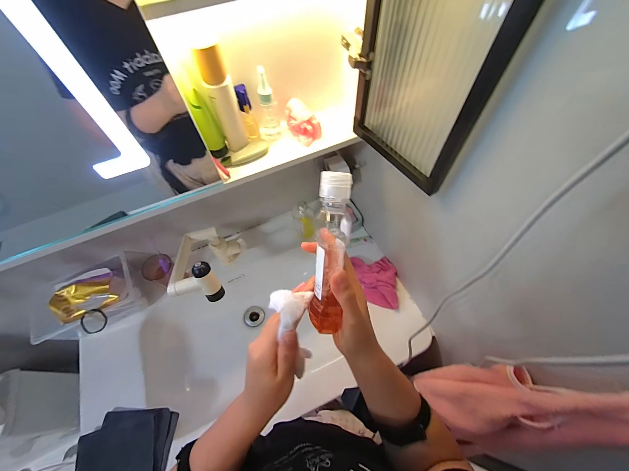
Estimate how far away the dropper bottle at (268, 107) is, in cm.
47.4
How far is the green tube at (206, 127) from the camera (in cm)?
43.7
